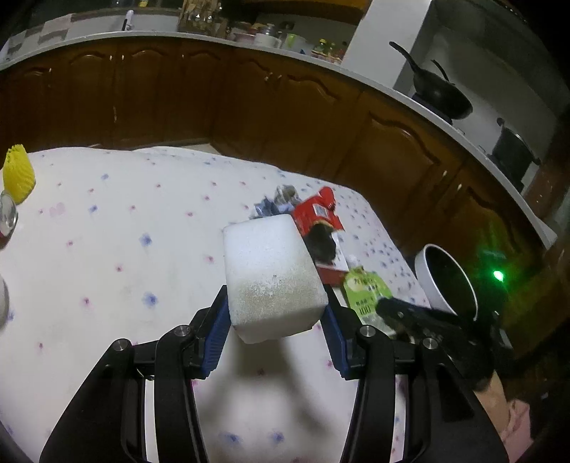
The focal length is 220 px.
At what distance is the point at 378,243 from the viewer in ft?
1.192

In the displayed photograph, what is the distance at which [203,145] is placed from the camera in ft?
4.689

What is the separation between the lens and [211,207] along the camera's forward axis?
28.8 cm

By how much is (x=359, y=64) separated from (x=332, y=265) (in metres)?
1.169

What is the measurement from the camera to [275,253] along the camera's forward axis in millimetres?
117

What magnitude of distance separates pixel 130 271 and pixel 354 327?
20.6 centimetres

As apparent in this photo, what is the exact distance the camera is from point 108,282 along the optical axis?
166 mm

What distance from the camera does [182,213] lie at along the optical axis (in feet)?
0.862

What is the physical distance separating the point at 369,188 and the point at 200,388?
832 mm

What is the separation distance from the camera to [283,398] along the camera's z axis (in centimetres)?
15.0

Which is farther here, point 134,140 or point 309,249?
point 134,140

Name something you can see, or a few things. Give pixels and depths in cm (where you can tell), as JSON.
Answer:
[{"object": "flowered tablecloth", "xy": [124, 250], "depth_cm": 19.6}, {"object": "drink can", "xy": [7, 221]}, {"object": "yellow foam fruit net", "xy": [17, 175]}, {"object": "blue-grey crumpled wrapper", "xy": [274, 203], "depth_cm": 28.1}, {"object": "white foam block", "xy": [266, 270], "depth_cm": 11.0}, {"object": "black wok", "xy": [442, 96]}]

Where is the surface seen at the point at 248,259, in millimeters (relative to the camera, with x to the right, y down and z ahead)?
(-14, 13, 115)

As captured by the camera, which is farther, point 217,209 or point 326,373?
point 217,209

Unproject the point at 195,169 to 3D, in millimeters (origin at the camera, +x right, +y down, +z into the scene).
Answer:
(-132, -107, 337)

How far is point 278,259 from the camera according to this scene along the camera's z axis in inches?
4.49

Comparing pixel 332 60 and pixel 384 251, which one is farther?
pixel 332 60

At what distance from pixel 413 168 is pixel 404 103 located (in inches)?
9.15
